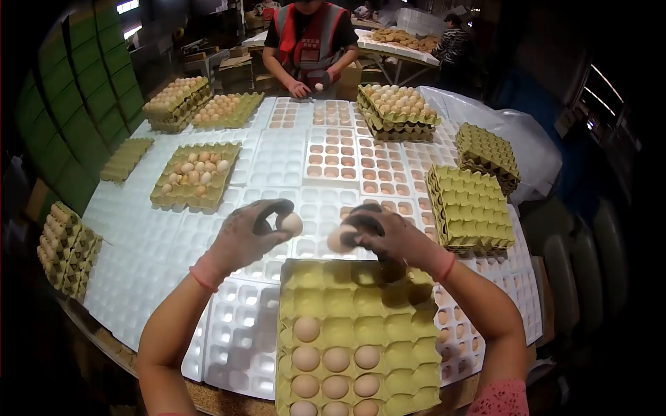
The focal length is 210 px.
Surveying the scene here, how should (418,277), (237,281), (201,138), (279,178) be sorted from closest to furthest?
(418,277) → (237,281) → (279,178) → (201,138)

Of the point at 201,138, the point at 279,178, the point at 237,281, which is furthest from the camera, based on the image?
the point at 201,138

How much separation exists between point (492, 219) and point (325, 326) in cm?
57.2

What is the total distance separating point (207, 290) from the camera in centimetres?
23.3

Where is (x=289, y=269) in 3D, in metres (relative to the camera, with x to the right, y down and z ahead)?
(-0.058, 0.112, 0.352)

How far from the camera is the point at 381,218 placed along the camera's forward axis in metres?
0.288

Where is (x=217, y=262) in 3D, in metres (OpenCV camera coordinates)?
(-0.135, 0.073, 0.241)

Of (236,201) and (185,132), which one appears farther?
(185,132)

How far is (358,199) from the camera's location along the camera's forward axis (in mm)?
637

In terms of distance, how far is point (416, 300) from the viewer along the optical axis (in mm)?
340

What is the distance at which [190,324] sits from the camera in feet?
0.695

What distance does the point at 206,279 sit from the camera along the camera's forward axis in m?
0.228

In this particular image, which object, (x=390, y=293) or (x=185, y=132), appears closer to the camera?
(x=390, y=293)

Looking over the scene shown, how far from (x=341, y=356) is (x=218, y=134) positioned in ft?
2.958

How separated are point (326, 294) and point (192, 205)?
50.7cm

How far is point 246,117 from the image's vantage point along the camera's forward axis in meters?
0.812

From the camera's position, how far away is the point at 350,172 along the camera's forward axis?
0.702 meters

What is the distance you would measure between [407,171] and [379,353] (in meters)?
0.608

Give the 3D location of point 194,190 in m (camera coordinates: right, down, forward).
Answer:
(-0.397, -0.043, 0.571)

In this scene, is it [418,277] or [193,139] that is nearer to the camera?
[418,277]

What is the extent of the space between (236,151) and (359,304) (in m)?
0.628

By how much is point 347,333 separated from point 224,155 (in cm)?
65.6

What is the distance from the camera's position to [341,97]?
6.515 ft
